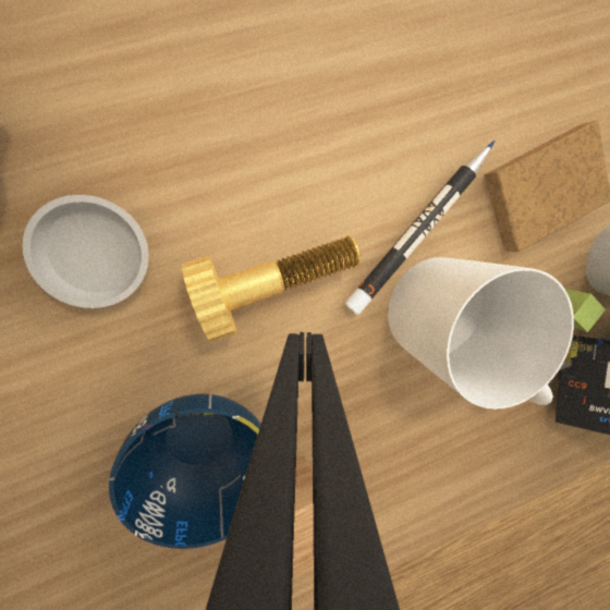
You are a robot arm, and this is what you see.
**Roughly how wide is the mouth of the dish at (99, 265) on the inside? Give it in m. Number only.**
0.054

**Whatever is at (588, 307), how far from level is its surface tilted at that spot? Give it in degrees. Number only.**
1

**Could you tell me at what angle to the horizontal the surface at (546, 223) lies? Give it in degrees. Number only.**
0

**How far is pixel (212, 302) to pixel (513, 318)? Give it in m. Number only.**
0.201

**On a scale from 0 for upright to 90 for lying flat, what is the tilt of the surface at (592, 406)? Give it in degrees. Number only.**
40

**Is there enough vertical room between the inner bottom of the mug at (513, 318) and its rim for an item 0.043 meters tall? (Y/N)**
Y.

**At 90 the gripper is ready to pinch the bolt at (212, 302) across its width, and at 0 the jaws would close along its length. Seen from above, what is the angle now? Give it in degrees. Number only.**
17

